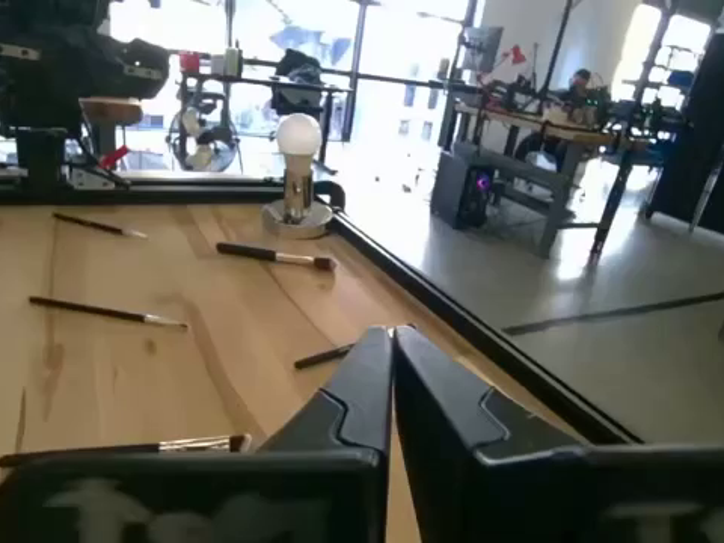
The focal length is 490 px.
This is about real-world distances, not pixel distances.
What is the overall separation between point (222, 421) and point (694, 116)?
5.046 meters

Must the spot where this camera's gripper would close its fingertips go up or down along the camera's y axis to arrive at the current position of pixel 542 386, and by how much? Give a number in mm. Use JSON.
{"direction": "down", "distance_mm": 77}

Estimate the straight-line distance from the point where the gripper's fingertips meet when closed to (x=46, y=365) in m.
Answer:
0.339

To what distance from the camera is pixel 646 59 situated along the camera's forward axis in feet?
12.479

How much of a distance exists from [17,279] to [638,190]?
519.0cm

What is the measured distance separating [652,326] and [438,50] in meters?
3.161

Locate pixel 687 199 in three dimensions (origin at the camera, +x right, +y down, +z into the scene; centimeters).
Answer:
(283.5, -62.6, 430.2)

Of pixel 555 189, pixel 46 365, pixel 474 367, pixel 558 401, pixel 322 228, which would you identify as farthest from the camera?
pixel 555 189

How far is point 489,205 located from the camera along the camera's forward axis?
3948mm

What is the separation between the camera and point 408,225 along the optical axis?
365.0cm

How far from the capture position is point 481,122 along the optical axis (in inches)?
149.92

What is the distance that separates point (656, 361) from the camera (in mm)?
2291

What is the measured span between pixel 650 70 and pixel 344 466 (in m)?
4.750

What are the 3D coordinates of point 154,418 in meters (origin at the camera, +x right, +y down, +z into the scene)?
(-0.135, 0.096, 0.317)

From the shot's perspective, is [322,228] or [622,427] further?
[322,228]

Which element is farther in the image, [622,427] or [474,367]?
[474,367]

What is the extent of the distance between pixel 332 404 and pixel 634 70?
4634 mm

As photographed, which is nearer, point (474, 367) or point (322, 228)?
point (474, 367)

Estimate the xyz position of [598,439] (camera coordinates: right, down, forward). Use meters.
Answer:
(0.172, 0.122, 0.359)

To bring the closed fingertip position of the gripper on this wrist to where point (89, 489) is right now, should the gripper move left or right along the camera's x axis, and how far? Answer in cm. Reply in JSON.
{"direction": "left", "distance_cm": 2.7}

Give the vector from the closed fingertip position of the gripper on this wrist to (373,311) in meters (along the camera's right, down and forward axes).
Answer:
(0.003, 0.022, 0.390)

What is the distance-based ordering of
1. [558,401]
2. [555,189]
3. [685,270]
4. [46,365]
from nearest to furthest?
[46,365], [558,401], [555,189], [685,270]

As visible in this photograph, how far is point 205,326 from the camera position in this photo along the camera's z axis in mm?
427

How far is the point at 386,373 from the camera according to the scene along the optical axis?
0.080m

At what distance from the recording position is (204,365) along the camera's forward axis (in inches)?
14.85

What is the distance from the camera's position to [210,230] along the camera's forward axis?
64.3cm

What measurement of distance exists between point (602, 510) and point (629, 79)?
4.616 metres
